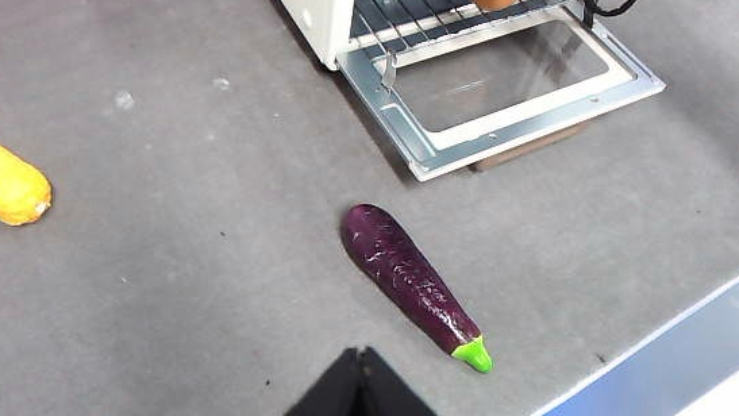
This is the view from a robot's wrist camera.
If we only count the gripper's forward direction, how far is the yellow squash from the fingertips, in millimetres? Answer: 349 mm
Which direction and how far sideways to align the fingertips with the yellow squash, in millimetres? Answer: left 268 mm
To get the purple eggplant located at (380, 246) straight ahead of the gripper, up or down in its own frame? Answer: down
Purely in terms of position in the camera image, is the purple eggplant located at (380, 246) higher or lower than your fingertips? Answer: higher
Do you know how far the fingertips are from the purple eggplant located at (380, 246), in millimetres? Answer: 364 mm
